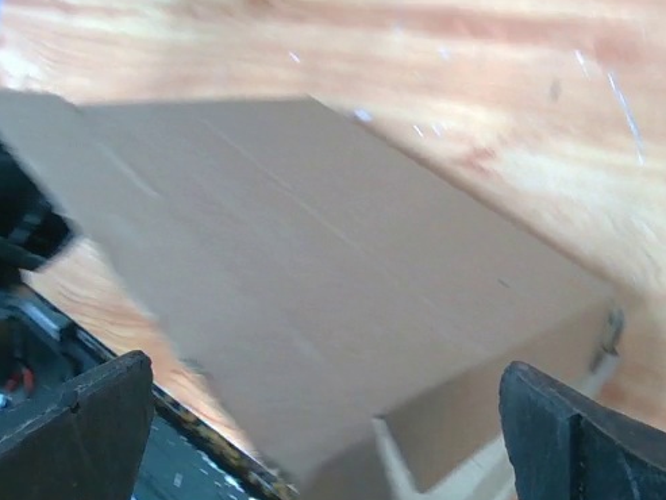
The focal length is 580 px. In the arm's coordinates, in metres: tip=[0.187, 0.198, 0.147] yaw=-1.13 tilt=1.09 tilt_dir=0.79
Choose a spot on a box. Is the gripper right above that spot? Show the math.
Box: at (351, 292)
Spot straight below the gripper: (331, 365)
Offset right in the picture: about -0.012 m, after correcting for the viewing angle (in raw pixels, the point is right of the landing spot)
Offset up in the picture: about 0.022 m
Picture right, in the arm's axes = (cos(yaw), sin(yaw)) = (cos(-1.13), sin(-1.13)) = (0.427, -0.904)
Picture up, in the arm's axes = (-sin(yaw), cos(yaw)) = (0.904, 0.427)
Move = offset right * picture right + offset up * picture up = -0.012 * (0.427, -0.904) + 0.022 * (0.904, 0.427) = (0.015, 0.020) m
New position = tip + move = (0.187, 0.198) + (0.015, 0.020) = (0.202, 0.218) m
Length of the move = sqrt(0.015^2 + 0.020^2) = 0.025 m
Lined up (within 0.02 m)? 0.025 >= 0.02, so no
